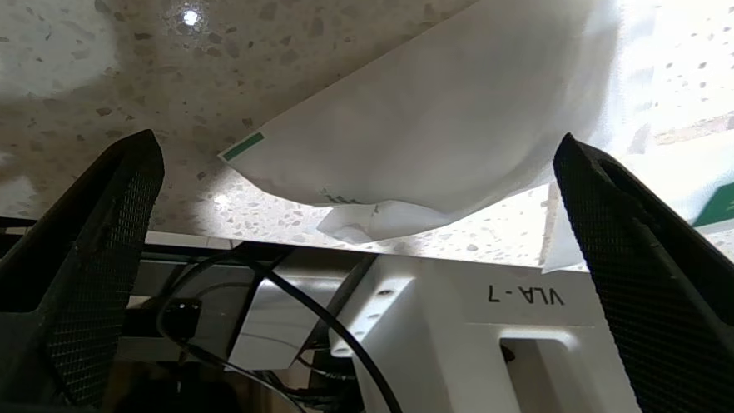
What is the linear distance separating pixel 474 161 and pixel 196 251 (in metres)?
0.213

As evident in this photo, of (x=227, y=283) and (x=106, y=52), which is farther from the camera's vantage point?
(x=227, y=283)

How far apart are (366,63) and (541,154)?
0.185 feet

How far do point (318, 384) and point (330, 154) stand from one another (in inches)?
16.34

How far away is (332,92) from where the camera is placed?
0.125 m

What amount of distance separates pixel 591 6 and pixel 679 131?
0.060 m

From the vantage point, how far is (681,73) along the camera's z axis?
141 mm

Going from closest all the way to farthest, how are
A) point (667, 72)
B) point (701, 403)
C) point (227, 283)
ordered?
point (701, 403) → point (667, 72) → point (227, 283)

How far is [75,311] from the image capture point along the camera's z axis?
0.284ft

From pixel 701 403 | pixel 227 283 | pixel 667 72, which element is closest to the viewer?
pixel 701 403

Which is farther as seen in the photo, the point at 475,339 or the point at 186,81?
the point at 475,339

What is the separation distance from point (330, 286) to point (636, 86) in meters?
0.230

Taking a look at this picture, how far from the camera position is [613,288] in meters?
0.120

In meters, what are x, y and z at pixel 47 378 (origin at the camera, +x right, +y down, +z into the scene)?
(-0.048, 0.026, 0.079)

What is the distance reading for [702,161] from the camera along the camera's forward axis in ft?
0.533

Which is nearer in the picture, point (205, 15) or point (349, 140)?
point (205, 15)

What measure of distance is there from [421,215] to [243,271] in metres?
0.196

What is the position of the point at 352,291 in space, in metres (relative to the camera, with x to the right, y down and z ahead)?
(-0.011, 0.058, 0.379)

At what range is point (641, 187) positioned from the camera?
12.0cm

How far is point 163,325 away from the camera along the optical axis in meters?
0.358

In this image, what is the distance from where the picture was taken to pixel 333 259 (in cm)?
34.4

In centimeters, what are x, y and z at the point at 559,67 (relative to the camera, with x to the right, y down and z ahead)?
(4.5, -3.3, 13.2)

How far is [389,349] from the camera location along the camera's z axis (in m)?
0.383
